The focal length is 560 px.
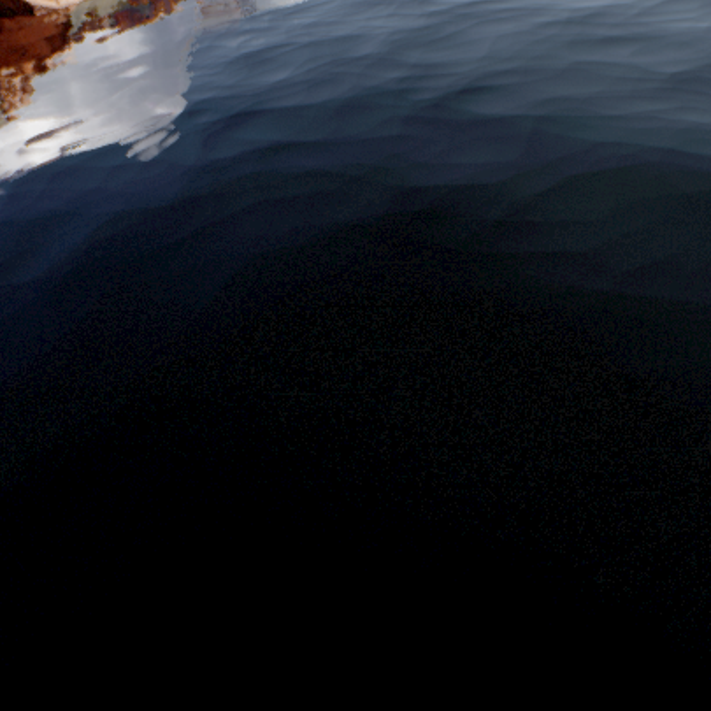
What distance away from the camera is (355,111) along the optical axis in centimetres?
2141

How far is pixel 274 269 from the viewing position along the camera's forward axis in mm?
14176

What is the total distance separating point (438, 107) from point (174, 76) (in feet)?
48.2

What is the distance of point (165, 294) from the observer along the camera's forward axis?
1372 cm

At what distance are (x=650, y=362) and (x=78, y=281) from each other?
44.2 feet

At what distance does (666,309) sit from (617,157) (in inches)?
274

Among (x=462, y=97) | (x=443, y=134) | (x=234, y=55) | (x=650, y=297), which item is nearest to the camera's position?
(x=650, y=297)

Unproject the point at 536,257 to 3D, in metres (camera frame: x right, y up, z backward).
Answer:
(4.21, 2.42, -13.88)

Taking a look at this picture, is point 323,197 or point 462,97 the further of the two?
point 462,97

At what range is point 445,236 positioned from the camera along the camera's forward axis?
14.7 meters

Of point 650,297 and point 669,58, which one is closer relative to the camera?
point 650,297

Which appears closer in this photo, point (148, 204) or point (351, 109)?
point (148, 204)

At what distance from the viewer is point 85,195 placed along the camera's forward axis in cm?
1797

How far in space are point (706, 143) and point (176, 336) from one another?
16088 millimetres

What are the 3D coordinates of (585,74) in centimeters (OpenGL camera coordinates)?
(878, 1101, -2215)

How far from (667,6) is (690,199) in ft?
62.4

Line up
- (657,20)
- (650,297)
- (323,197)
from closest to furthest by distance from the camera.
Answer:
(650,297) < (323,197) < (657,20)

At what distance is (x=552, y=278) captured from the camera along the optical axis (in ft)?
43.5

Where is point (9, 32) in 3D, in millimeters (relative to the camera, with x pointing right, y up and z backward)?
(-27649, 25849, -39591)

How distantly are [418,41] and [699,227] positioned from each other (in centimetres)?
1885

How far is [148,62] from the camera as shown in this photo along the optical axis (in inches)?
1156

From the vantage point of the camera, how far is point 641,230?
14.4 meters

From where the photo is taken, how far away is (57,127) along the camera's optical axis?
75.7ft
